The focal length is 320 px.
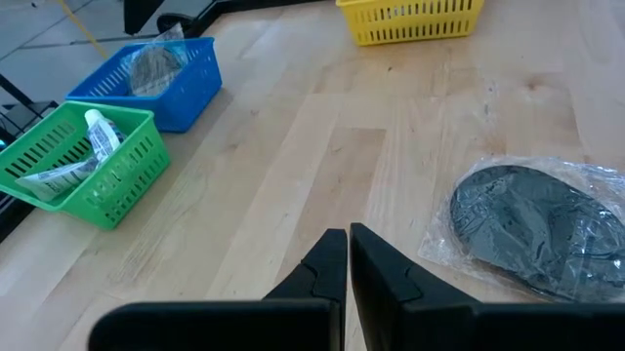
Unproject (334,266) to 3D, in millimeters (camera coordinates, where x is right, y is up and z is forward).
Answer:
(4, -20, 73)

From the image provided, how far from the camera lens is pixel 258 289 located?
216 mm

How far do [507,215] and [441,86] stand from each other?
0.500 ft

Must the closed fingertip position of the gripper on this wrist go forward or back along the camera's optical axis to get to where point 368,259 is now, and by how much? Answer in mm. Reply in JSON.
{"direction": "back", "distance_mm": 32}

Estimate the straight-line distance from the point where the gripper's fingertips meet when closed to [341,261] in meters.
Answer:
0.03

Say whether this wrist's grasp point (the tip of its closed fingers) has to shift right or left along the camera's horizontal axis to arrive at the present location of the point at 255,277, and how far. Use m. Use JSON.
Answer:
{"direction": "left", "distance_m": 0.052}

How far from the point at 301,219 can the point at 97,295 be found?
17.1 centimetres

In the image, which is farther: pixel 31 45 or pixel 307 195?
pixel 31 45

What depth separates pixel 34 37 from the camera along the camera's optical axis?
11.768ft

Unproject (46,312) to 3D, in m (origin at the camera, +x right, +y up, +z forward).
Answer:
(-0.212, -0.106, 0.247)

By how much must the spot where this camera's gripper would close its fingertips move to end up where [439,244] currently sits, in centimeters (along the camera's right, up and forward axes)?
(7.1, -2.3, 9.5)

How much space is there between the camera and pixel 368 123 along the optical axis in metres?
0.29

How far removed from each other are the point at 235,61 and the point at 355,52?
0.565 feet

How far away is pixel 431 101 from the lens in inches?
11.51

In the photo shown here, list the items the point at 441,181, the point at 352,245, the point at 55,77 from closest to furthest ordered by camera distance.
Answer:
the point at 352,245 < the point at 441,181 < the point at 55,77

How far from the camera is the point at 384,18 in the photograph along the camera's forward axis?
1.129ft

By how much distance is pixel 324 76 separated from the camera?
0.36 m

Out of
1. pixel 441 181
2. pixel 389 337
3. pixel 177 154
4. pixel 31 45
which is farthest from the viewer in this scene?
pixel 31 45

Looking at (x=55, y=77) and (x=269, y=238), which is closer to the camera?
(x=269, y=238)

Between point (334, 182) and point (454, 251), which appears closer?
point (454, 251)

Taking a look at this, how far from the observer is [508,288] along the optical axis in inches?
7.01

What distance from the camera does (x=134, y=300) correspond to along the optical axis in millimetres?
234

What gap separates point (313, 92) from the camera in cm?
34.8

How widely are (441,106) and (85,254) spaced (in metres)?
0.34

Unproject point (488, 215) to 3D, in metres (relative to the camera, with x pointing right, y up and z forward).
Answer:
(0.113, -0.024, 0.204)

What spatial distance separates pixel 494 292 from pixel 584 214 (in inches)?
3.02

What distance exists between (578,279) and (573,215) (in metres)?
0.04
